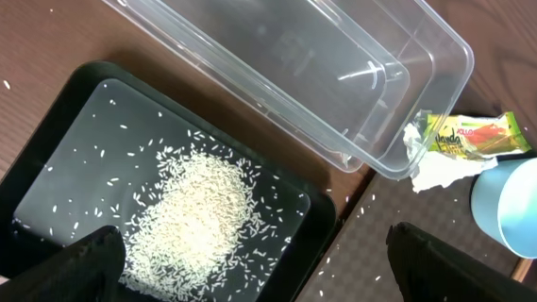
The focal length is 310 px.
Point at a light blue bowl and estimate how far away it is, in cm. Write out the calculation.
Position in the image: (525, 215)
Endpoints: (511, 160), (511, 250)
Size in the image = 250 - 160 = 90 px
Real size ~ 10.7 cm
Distance = focal length * real size / size in the image = 310 * 10.7 / 90 = 36.9 cm
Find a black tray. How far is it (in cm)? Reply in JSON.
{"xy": [58, 175], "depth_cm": 27.4}
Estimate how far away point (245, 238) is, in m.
0.32
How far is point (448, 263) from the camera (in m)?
0.07
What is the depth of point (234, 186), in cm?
31.4
